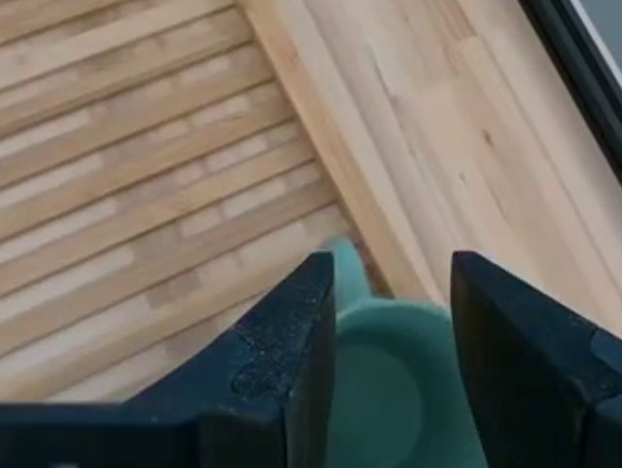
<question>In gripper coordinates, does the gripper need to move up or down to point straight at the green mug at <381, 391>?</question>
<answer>In the end effector's frame, pointing straight at the green mug at <381, 391> requires the gripper to move down.</answer>
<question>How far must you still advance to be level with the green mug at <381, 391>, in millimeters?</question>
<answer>The fingertips would draw level with the green mug at <381, 391> after a forward move of 146 millimeters.</answer>
